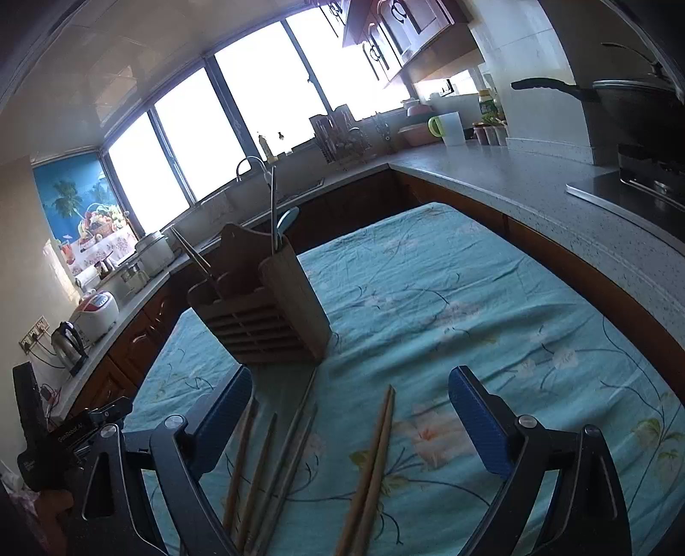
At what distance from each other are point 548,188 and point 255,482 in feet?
1.876

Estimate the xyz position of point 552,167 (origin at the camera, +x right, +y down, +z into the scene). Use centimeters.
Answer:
(44.6, -27.6, 39.6)

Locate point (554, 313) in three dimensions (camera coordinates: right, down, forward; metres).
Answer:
(0.214, 0.021, 0.212)

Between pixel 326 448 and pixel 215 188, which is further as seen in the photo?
pixel 215 188

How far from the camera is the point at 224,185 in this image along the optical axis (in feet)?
5.892

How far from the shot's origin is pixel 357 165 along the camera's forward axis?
1.441 metres

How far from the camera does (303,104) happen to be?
5.076ft

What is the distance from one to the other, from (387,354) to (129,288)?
1.966 metres

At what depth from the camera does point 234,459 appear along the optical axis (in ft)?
0.735

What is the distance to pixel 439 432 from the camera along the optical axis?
181 millimetres

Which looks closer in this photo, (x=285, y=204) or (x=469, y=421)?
(x=469, y=421)

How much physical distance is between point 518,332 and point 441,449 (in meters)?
0.136

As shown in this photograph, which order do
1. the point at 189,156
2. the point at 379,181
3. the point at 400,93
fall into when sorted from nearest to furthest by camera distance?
the point at 379,181 < the point at 400,93 < the point at 189,156

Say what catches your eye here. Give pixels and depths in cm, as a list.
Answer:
- holder [266, 316]: 27.9 cm
- blue-handled utensil [285, 220]: 26.8 cm

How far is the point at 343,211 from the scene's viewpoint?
1277mm

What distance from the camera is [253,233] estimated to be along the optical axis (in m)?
0.295

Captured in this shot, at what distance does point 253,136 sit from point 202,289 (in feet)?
6.037

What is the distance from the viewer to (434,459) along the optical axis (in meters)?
0.164
